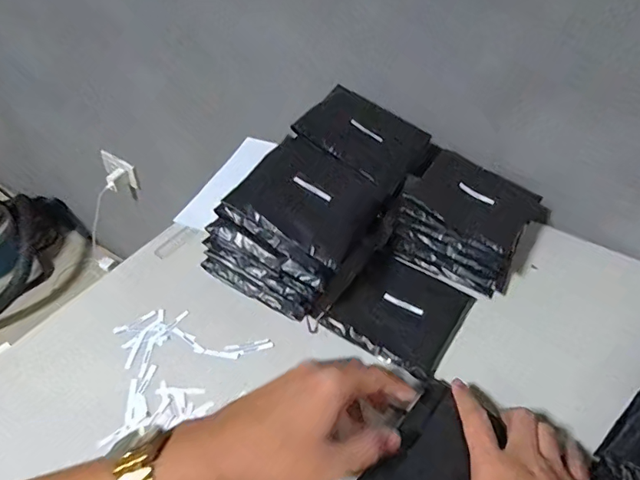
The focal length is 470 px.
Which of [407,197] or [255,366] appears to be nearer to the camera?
[255,366]

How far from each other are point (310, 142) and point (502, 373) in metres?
0.32

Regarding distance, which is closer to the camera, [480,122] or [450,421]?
[450,421]

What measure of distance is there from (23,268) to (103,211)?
1.162 feet

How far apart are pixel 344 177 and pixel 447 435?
276 millimetres

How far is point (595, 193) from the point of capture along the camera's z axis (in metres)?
0.60

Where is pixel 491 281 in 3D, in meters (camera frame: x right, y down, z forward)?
(0.195, 0.048, 0.529)

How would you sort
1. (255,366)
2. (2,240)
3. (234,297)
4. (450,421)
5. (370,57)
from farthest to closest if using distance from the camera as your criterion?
(2,240)
(370,57)
(234,297)
(255,366)
(450,421)

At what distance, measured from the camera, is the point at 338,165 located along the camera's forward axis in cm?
52.3

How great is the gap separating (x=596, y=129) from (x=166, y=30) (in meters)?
1.09

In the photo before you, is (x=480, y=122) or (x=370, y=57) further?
(x=370, y=57)

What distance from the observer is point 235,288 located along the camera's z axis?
1.672ft

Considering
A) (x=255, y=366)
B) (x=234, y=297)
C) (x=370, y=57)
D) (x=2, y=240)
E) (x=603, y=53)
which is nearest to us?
(x=255, y=366)

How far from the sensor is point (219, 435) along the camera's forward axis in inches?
11.66

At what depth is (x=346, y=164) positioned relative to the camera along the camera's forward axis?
52.8 cm

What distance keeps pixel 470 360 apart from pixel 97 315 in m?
0.39

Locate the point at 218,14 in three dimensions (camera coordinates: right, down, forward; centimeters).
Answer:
(-25.3, -56.3, 115.8)

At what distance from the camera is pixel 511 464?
32.5 cm

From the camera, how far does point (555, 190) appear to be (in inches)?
24.13

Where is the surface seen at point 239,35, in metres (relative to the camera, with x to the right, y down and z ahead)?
(-0.207, -0.528, 1.200)

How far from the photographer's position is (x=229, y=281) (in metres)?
0.51

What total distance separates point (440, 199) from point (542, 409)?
24.2 centimetres

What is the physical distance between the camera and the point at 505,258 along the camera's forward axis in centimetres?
52.6
